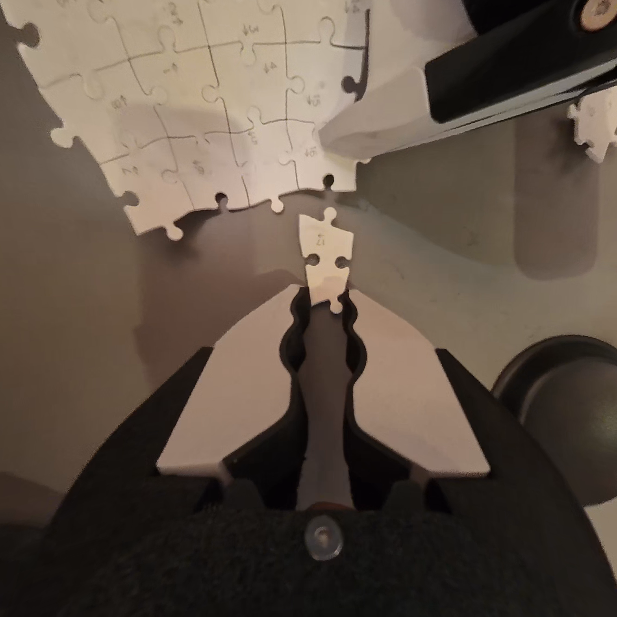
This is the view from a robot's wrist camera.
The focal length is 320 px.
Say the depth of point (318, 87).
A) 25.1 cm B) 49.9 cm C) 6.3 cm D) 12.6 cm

D)

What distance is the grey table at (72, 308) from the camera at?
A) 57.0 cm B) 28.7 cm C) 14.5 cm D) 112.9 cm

C)

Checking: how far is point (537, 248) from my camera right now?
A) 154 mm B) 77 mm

A)

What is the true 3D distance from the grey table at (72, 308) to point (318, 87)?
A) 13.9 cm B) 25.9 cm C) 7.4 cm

A)

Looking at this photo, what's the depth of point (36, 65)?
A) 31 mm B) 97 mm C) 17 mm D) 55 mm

B)

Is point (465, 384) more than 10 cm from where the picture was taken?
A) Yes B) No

B)

